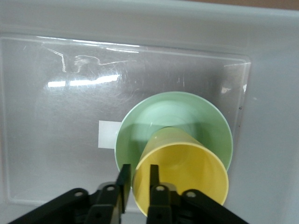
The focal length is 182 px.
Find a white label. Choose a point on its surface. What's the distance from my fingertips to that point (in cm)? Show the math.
Where the fingertips would meet: pixel (139, 182), depth ≈ 16.4 cm
White label: pixel (108, 134), depth ≈ 23.0 cm
Ahead = object depth - fingertip depth = 23.0 - 16.4 = 6.6 cm
Right of the fingertips ≈ -4.4 cm
Down from the fingertips ≈ -3.5 cm
Straight-line distance = sqrt(ahead^2 + right^2 + down^2) = sqrt(6.6^2 + (-4.4)^2 + (-3.5)^2) = 8.7 cm
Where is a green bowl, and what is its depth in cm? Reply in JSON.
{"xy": [206, 117], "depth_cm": 21.0}
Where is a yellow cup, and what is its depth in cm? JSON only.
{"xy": [187, 168], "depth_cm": 21.2}
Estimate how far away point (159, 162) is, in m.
0.225
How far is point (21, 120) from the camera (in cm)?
22.4
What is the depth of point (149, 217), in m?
0.085
